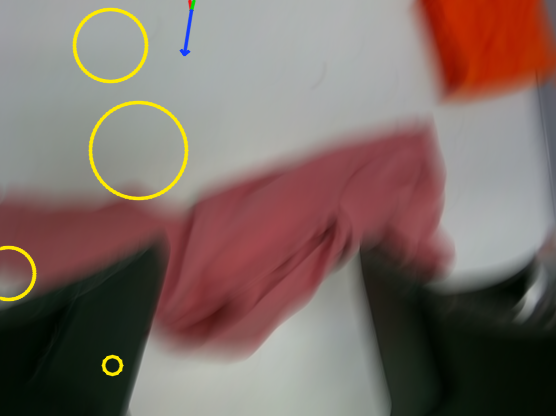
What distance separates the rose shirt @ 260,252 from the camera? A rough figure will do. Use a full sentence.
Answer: The rose shirt @ 260,252 appears at a camera distance of 36 cm.
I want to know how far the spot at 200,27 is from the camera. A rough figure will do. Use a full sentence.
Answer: The camera is separated from the spot at 200,27 by 41 cm.
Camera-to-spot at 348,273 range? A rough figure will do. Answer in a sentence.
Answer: The distance from the camera to the spot at 348,273 comes out to 46 cm.
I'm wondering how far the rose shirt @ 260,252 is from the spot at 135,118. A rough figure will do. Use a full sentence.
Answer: A string stretched from the spot at 135,118 to the rose shirt @ 260,252 would measure 20 cm.
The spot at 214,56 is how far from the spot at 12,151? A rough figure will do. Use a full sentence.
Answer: The Euclidean distance from the spot at 12,151 to the spot at 214,56 measures 24 cm.
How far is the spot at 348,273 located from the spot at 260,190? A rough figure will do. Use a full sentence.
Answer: The distance of the spot at 348,273 from the spot at 260,190 is about 17 cm.
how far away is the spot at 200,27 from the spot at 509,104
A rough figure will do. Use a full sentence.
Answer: The vector from the spot at 509,104 to the spot at 200,27 has a length of 49 cm.
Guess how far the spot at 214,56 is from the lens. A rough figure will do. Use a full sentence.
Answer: The distance from the camera to the spot at 214,56 is 42 cm.
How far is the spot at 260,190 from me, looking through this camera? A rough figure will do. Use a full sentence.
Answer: From the lens, the spot at 260,190 is about 39 cm away.
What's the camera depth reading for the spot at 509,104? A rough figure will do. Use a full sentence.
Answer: The distance between the lens and the spot at 509,104 is 57 cm.
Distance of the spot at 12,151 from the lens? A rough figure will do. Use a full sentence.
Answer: The distance from the camera to the spot at 12,151 is 34 cm.
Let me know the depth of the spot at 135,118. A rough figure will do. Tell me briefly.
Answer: The spot at 135,118 sits 38 cm from the camera.
